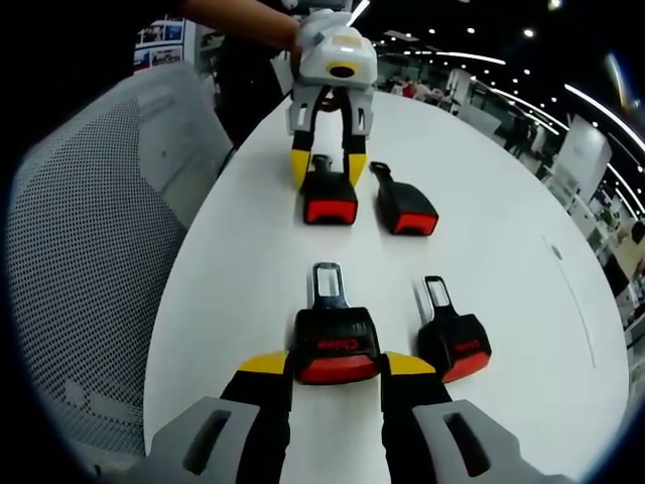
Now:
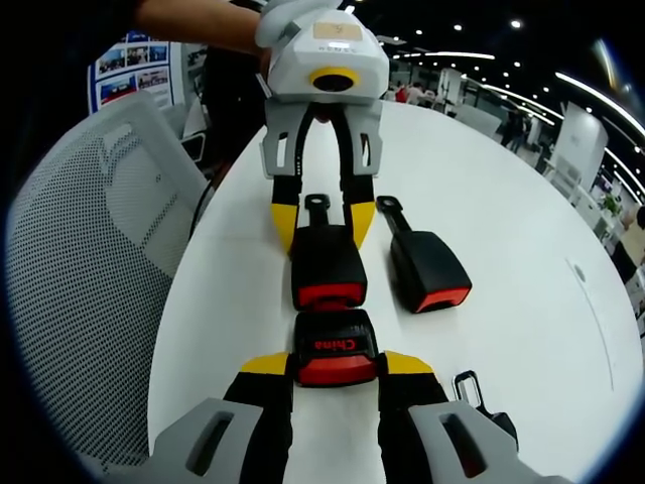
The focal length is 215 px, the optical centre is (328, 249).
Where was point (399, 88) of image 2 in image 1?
[407, 83]
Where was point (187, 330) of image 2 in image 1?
[212, 236]
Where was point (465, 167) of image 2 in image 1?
[454, 154]
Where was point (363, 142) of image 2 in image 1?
[360, 114]
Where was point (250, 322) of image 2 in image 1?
[266, 229]
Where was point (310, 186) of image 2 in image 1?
[318, 149]
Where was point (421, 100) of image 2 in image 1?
[428, 97]
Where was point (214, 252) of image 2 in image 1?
[238, 187]
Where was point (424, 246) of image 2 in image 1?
[403, 190]
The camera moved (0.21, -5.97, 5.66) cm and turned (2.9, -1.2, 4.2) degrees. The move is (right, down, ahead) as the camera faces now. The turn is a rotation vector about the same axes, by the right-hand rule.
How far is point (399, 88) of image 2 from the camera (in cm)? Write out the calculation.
Match in image 1: (407, 83)
Lens distortion: too large to triangulate
Estimated depth ≈ 412.4 cm
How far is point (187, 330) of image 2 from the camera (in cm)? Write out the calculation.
Match in image 1: (212, 236)
Lens distortion: too large to triangulate
Estimated depth ≈ 13.6 cm
